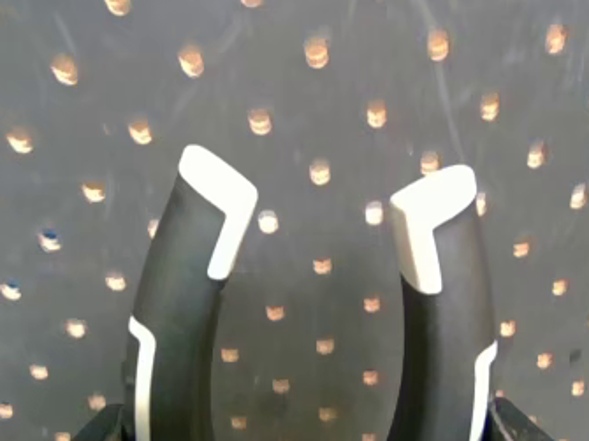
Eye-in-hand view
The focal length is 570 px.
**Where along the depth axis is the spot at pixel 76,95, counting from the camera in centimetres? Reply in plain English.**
It's 11.9 centimetres away.

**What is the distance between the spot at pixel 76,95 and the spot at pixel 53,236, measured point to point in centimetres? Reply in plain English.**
Just about 3.7 centimetres.

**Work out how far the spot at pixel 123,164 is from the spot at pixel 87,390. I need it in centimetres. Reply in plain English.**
roughly 7.0 centimetres

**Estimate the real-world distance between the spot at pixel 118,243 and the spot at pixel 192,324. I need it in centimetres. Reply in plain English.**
They're about 6.2 centimetres apart.

